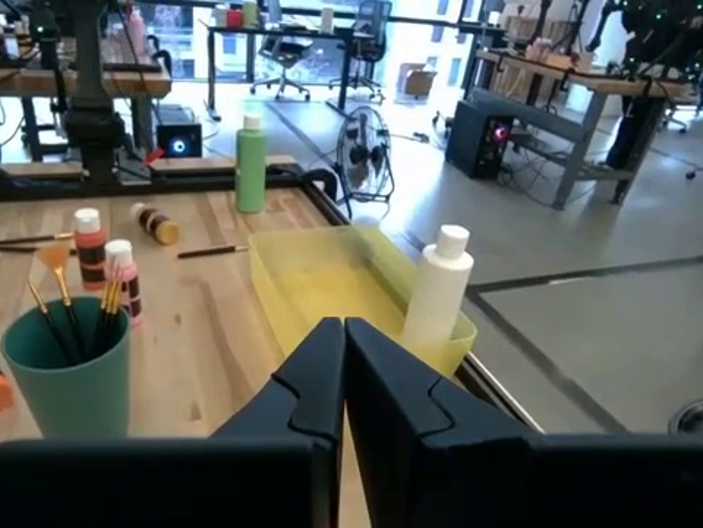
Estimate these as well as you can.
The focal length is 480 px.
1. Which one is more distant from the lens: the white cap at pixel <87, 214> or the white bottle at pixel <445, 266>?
white cap
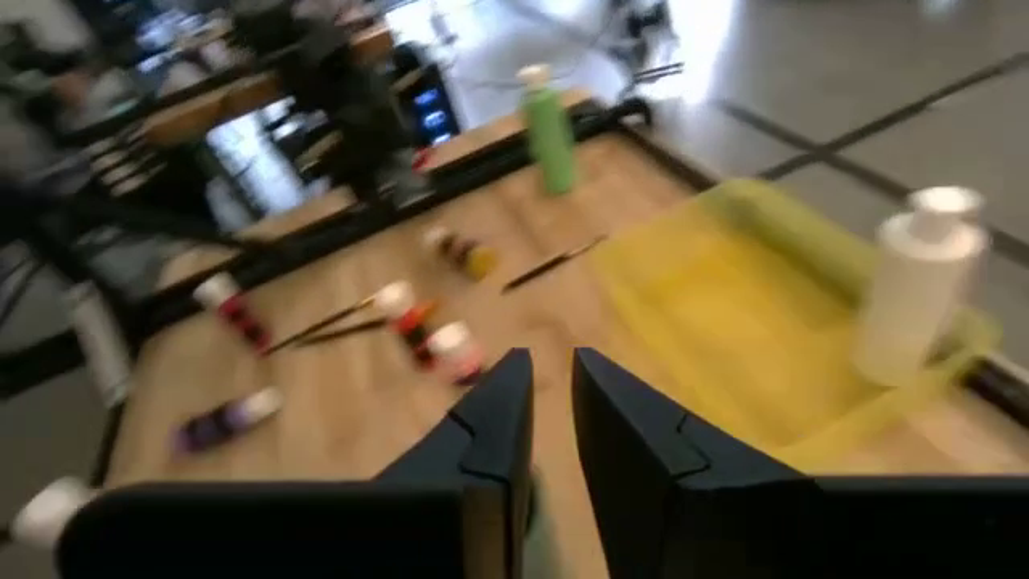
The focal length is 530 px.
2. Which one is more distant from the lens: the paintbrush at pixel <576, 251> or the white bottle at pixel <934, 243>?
paintbrush
